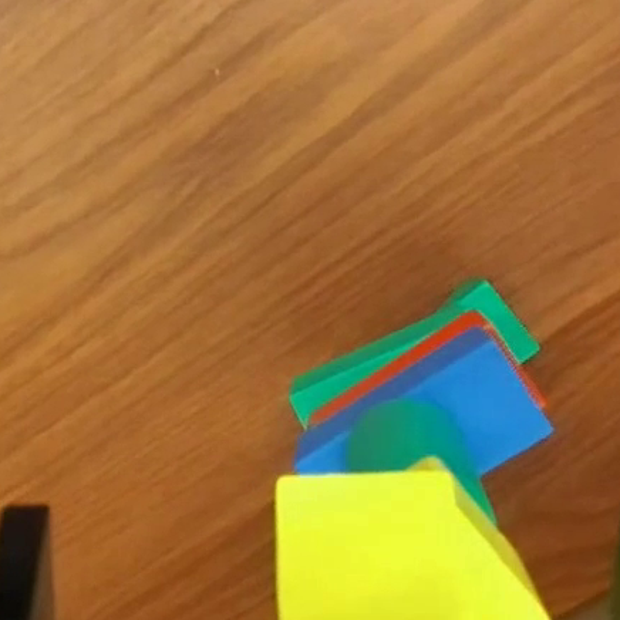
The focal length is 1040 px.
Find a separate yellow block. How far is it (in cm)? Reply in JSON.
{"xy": [407, 593], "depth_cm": 16.9}
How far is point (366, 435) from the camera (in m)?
0.261
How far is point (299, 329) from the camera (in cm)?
38.6
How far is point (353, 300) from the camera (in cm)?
38.1
